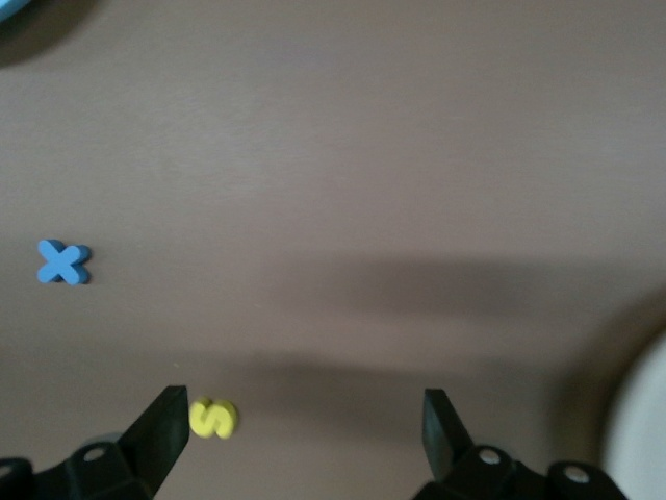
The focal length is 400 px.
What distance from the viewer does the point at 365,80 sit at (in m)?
0.21

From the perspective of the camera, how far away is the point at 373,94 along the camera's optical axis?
0.21m

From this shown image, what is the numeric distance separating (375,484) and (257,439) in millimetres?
73

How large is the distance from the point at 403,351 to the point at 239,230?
0.11 meters

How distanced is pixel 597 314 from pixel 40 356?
31.9cm

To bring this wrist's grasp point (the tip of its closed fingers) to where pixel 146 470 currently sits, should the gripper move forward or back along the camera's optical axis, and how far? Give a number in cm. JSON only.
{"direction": "back", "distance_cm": 4.7}

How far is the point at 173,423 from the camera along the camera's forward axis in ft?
0.45

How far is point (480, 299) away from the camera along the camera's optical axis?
8.58 inches

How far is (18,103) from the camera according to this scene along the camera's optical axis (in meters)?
0.22

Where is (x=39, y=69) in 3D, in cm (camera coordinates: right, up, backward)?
(-16.3, 10.0, -22.0)

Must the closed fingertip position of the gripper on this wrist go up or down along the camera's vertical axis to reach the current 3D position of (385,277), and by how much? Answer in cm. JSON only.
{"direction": "up", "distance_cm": 4.6}

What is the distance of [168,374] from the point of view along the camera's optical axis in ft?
0.77

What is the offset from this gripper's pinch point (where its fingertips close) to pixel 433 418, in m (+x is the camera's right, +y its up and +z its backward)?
(0.043, 0.006, 0.034)

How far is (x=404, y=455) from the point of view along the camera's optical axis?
0.754 feet

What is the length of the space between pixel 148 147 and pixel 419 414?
21.2 centimetres

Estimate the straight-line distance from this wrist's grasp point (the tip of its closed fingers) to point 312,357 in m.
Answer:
0.06

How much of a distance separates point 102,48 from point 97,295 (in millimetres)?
137

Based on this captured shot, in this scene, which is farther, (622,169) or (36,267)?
(36,267)

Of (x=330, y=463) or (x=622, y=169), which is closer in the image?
(x=622, y=169)

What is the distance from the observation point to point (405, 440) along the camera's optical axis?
22.9 cm

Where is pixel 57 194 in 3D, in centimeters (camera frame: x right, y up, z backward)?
(-15.7, 3.2, -22.6)

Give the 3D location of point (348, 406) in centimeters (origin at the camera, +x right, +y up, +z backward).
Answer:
(0.7, -8.8, -22.9)

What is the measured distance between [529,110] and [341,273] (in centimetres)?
12.9

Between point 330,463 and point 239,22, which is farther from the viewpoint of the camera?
point 330,463

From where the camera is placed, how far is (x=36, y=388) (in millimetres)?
239
